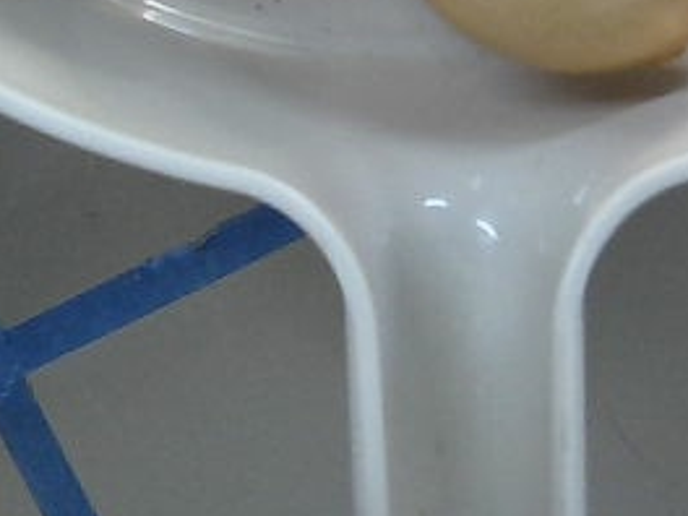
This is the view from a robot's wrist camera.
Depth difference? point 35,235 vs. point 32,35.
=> 8.9 cm
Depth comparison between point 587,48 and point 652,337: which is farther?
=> Point 652,337
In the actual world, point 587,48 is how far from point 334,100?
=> 3.8 cm
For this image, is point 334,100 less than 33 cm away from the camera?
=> Yes
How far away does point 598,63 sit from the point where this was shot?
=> 16.2 cm
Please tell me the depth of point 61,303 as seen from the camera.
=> 26.0 cm
